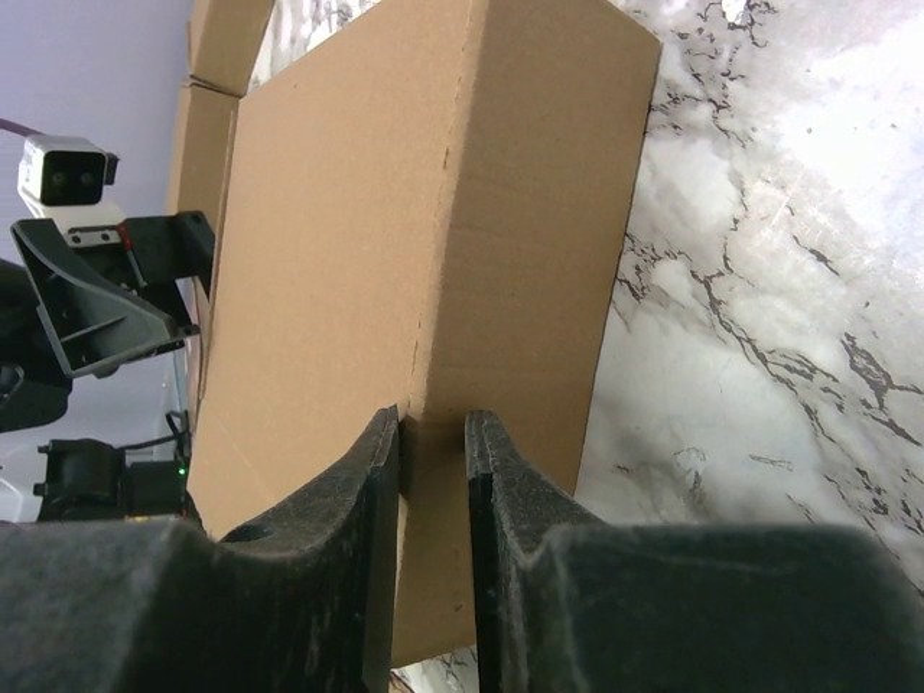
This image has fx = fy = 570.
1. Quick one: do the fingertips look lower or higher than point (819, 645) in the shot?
higher
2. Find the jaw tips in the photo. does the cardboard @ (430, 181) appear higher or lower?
higher
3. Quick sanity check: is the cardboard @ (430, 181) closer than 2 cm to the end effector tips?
no
